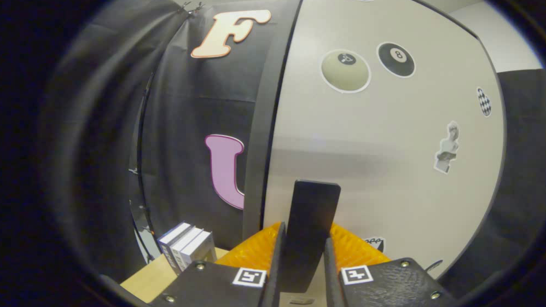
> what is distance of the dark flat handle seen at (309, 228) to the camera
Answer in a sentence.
In this image, the depth of the dark flat handle seen at (309, 228) is roughly 4.2 inches.
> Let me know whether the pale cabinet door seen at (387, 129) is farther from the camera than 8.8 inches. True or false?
false
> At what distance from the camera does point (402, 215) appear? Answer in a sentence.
Point (402, 215) lies at roughly 5.0 inches from the camera.
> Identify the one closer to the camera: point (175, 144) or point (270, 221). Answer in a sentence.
In the comparison between point (175, 144) and point (270, 221), the closer to the camera is point (270, 221).
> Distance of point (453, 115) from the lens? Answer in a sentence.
In camera coordinates, point (453, 115) has a depth of 4.2 inches.
